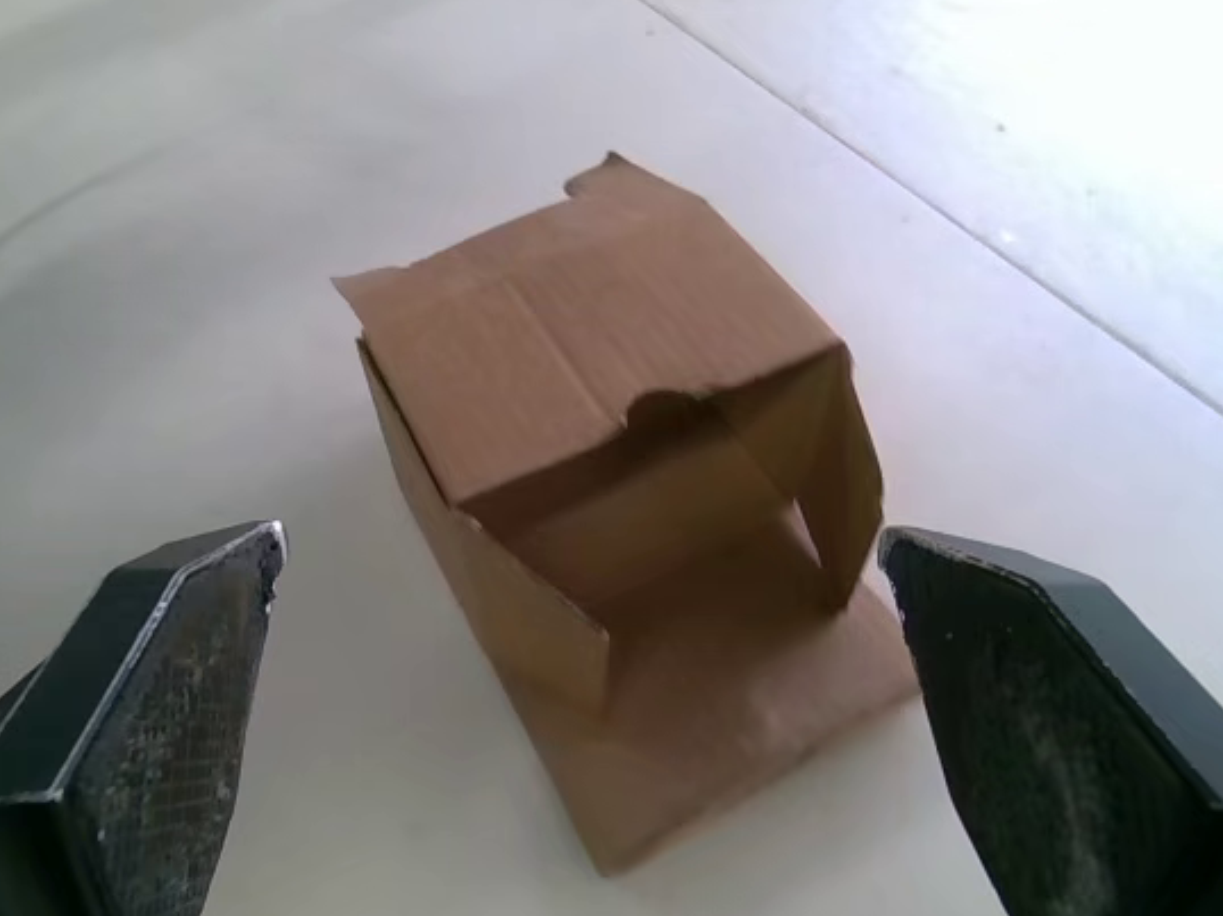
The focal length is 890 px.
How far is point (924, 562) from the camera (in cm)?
9.3
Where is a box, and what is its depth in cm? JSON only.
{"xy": [619, 410], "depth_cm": 18.3}
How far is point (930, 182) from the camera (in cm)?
33.0
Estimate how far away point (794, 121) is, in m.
0.36
